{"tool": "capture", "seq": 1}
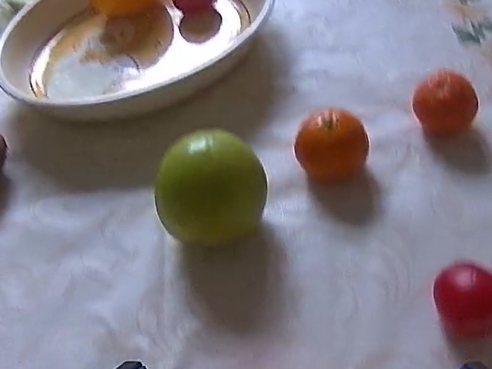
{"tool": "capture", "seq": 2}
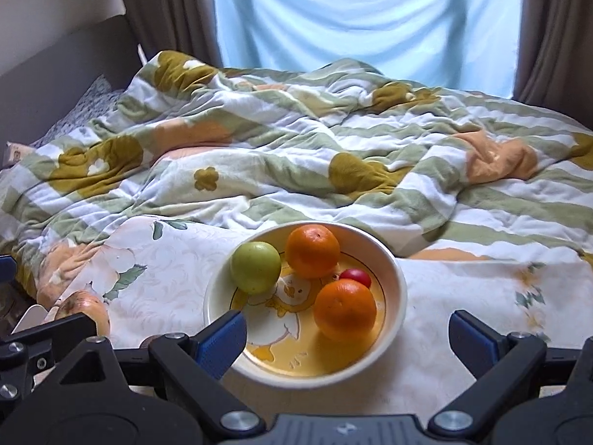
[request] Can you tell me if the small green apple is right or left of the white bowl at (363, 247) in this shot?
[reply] left
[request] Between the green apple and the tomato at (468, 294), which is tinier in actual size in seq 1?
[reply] the tomato
